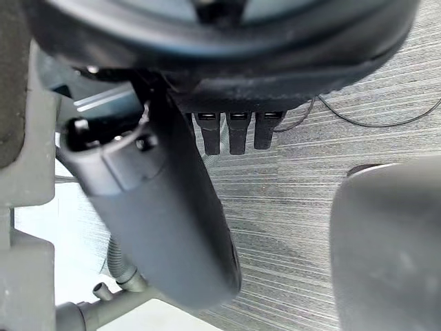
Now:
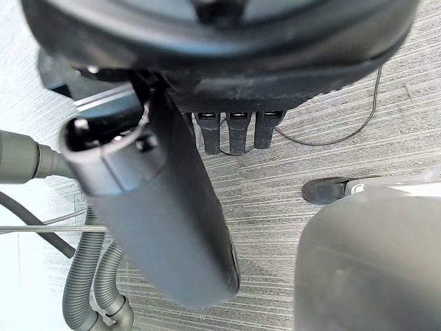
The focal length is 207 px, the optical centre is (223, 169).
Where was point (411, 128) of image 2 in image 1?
out of view
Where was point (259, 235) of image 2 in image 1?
[291, 216]
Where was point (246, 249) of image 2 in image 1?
[275, 228]
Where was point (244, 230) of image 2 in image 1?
[276, 210]
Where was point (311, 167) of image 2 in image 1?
[362, 151]
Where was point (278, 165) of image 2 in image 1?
[323, 145]
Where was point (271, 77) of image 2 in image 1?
on the gripper
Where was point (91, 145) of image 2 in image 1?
on the gripper
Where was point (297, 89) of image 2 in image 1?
on the gripper
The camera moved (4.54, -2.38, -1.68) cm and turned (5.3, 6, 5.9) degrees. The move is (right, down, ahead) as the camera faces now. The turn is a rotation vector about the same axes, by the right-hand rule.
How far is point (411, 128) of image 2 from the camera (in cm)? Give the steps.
Same point in image 1: out of view, so can't triangulate
Estimated depth ≈ 49.5 cm
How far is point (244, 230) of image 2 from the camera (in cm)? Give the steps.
Same point in image 1: (276, 210)
Lens distortion: small
Corrected for the turn = (276, 210) rotated by (-5.3, -6, -5.9) degrees = (259, 225)
Disparity in x = 259 - 244 = 15 px
Pixels from centre = 259 - 223 = 36 px
Depth = (focal length × move right - pixels from centre × move ahead) / disparity = (207 × 4.54 - 36 × (-1.68)) / 15 = (939.78 - (-60.48)) / 15 = 1000.26 / 15 = 66.7 cm
